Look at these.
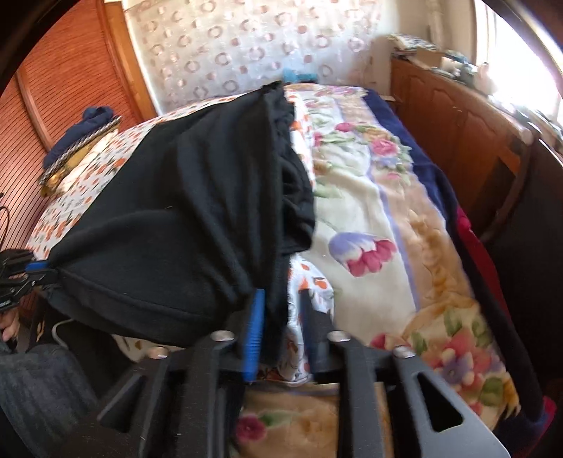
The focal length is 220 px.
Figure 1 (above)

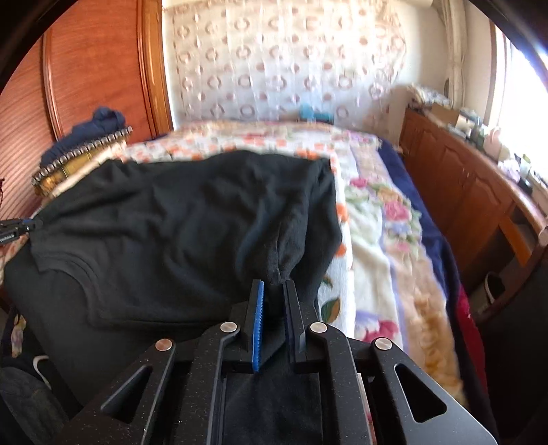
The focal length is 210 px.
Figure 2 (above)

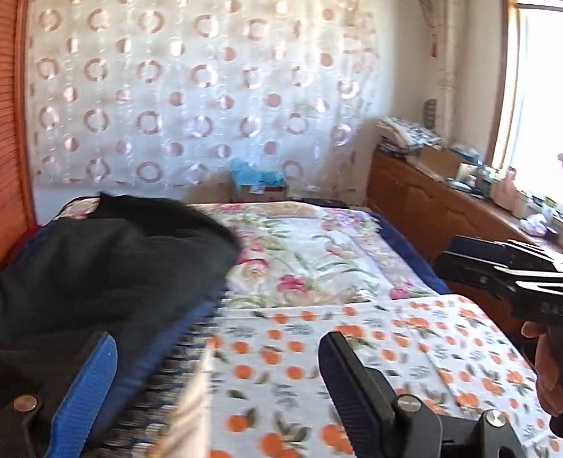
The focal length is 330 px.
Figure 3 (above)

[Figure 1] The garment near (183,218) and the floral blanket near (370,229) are 41.8 cm apart.
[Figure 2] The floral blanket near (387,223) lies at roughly 61.4 cm from the camera.
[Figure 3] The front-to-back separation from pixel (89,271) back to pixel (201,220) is 10.1 cm.
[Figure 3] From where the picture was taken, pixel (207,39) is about 167.7 cm away.
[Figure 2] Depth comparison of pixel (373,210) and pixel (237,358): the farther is pixel (373,210).
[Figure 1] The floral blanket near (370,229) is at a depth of 46.1 cm.
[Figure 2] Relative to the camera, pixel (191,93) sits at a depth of 173.1 cm.
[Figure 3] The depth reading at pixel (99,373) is 8.4 cm.
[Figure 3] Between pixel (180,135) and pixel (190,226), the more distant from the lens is pixel (180,135).
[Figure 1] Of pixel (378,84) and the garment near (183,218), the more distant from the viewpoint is pixel (378,84).
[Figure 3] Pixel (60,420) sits 5.5 cm from the camera.
